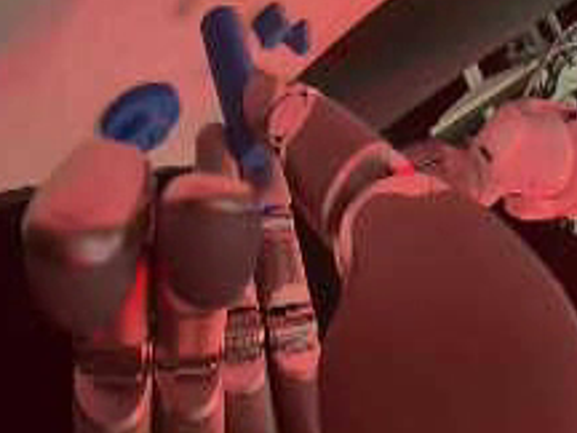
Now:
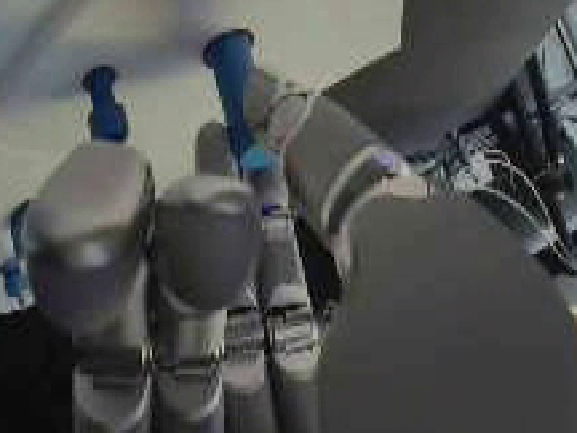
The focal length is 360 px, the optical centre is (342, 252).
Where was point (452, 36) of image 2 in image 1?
out of view
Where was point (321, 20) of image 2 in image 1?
out of view
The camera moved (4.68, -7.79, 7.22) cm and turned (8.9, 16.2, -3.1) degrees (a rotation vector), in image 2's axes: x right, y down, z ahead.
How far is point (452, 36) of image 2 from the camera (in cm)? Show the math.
Match in image 1: out of view, so can't triangulate
Estimated depth ≈ 25.6 cm
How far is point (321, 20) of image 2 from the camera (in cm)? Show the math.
Match in image 1: out of view, so can't triangulate
Estimated depth ≈ 15.9 cm
